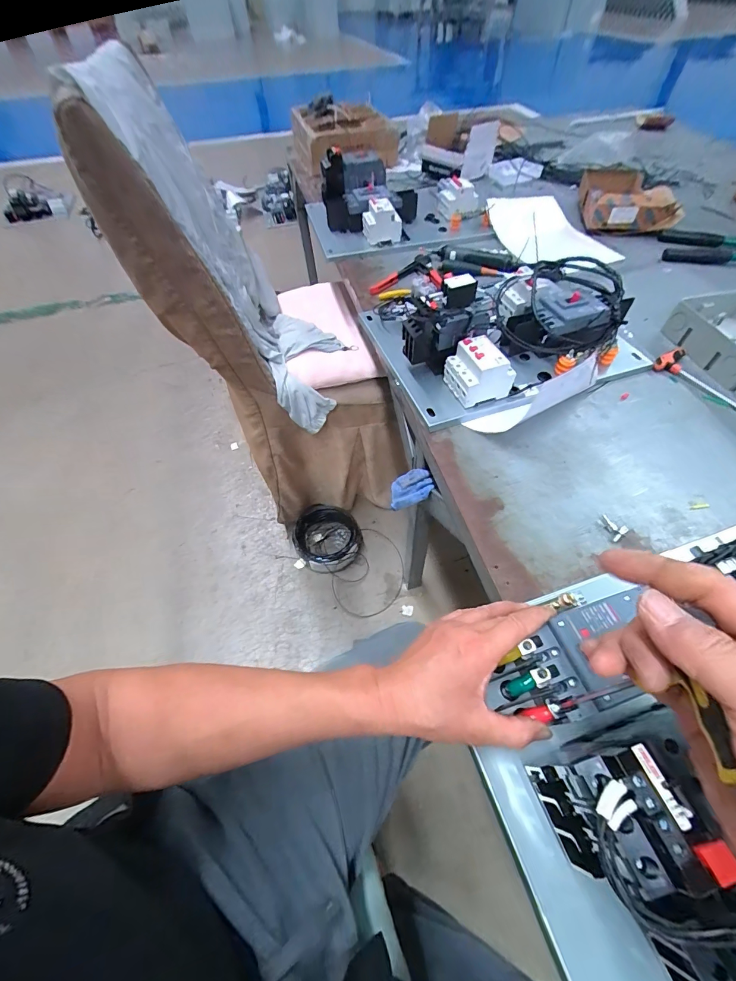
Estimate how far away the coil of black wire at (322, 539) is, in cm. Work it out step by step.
Endpoints: (290, 538), (362, 538)
True size ≈ 21.3 cm
Size in pixels = 362 - 290 = 72 px
Focal length ≈ 380 px
Distance from the camera = focal length * true size / size in pixels = 380 * 21.3 / 72 = 112.4 cm
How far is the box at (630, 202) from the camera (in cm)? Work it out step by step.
Endpoints: (578, 202), (680, 205)
True size ≈ 25.7 cm
Size in pixels = sqrt((680 - 578)^2 + (205 - 202)^2) = 102 px
Distance from the camera = focal length * true size / size in pixels = 380 * 25.7 / 102 = 95.7 cm
